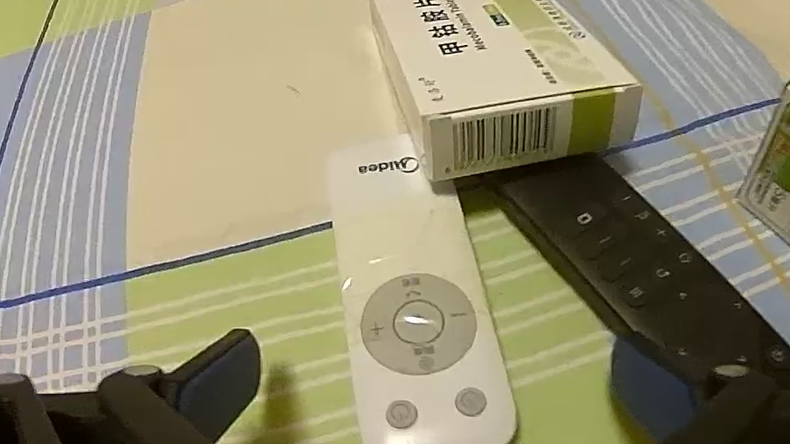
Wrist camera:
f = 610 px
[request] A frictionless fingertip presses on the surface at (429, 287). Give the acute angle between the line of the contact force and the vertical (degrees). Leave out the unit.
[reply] 3
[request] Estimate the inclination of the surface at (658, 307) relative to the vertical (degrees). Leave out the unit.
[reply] 88
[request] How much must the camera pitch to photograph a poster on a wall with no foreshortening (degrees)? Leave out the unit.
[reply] 53
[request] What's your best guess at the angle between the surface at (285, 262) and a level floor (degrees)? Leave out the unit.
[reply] 0
